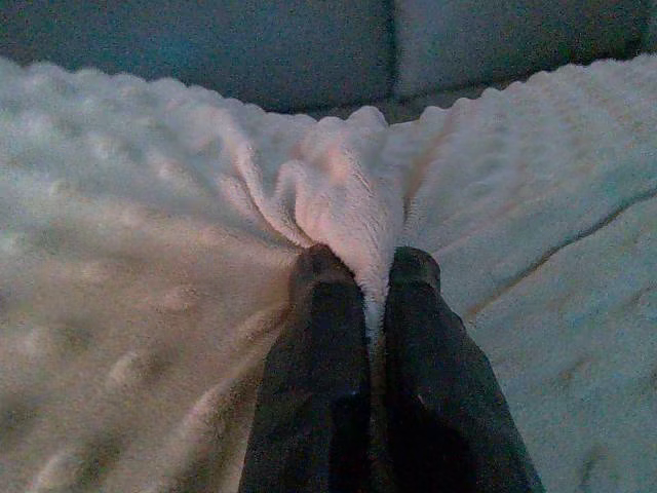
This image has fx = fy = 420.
Looking through the camera, the surface at 332,344 is about 64mm away.
In this image, the depth of the surface at 110,86 is roughly 147mm.
The distance from the surface at 260,142 to the surface at 76,331 is 82mm.
The camera sees the surface at 390,58 at a depth of 586mm.
Looking through the camera, the surface at 76,331 is about 83mm away.
The distance between the lens and the surface at 151,50 is 444mm.
